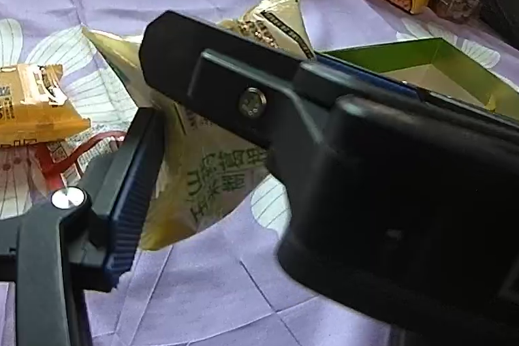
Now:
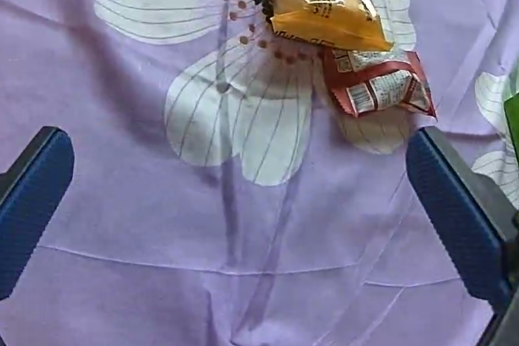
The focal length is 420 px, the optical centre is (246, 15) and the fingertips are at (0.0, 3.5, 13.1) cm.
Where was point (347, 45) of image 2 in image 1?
[50, 136]
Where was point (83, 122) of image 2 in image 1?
out of view
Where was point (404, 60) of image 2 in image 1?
[113, 129]
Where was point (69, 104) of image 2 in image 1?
out of view
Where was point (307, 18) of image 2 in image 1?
out of view
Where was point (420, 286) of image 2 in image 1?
[216, 336]
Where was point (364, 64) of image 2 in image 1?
[76, 147]
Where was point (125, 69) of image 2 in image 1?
out of view
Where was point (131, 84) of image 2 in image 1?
out of view
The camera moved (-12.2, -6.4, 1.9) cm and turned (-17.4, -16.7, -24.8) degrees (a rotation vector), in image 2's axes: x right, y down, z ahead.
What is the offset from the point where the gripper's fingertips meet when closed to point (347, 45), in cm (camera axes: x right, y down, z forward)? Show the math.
Match in image 1: (50, 136)
Lens distortion: too large to triangulate
Depth by eye ~ 26.3 cm
Right of the camera ~ 6.5 cm
Down from the camera ~ 1.9 cm
Offset = (right, down, depth) - fingertips = (6.5, 1.9, 26.3) - (0.0, 3.5, 13.1) = (6.5, -1.6, 13.2) cm
Would closing now pinch that exact spot? no
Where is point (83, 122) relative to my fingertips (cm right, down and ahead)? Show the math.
Match in image 1: out of view, so can't triangulate
Depth by eye ~ 18.5 cm
Right of the camera ~ -7.8 cm
Down from the camera ~ 5.1 cm
Offset = (right, down, depth) - fingertips = (-7.8, 5.1, 18.5) - (0.0, 3.5, 13.1) = (-7.8, 1.6, 5.4) cm
Would closing now pinch that exact spot? no
